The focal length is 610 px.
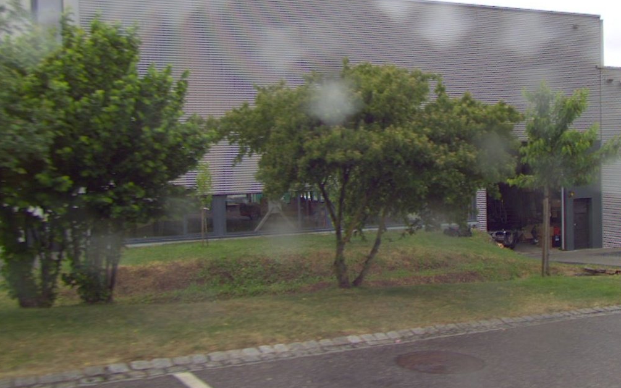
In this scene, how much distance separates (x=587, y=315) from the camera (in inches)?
293

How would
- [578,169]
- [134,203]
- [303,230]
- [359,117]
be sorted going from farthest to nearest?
[303,230], [578,169], [359,117], [134,203]

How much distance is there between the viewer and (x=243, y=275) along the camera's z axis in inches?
581

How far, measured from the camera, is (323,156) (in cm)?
769

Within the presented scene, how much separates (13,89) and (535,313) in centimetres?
726

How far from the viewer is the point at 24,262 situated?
8.43m

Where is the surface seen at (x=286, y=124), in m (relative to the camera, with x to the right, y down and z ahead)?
(-0.33, -0.93, 8.53)

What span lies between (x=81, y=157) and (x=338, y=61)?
4.05m

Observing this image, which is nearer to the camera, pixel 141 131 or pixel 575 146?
pixel 141 131

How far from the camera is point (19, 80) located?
6.81 metres

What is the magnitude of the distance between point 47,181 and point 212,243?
903 cm

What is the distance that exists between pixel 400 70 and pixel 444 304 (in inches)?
130

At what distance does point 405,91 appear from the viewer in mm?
8393

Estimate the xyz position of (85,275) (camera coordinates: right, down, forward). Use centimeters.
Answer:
(-306, 107, 851)

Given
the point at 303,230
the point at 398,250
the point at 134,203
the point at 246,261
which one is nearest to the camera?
the point at 134,203

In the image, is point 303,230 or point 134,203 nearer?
point 134,203

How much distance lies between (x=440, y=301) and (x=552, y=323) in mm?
1540

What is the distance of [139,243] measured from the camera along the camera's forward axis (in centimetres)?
1744

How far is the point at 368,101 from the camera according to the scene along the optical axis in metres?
8.08

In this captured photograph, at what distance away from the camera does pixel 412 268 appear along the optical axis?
16.0 m

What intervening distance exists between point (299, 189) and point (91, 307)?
312cm

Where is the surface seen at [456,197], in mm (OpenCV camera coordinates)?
(2417, 53, 9875)

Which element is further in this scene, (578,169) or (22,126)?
(578,169)
